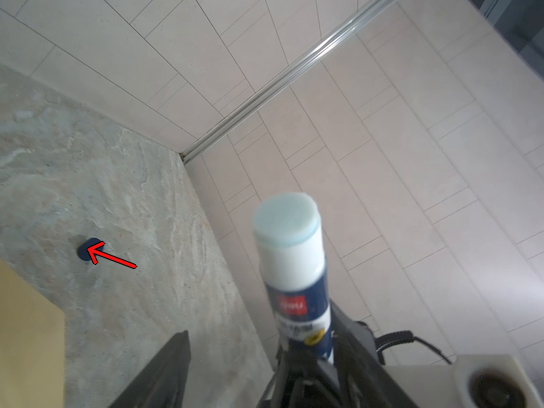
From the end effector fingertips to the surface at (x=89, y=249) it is 36.7 centimeters.
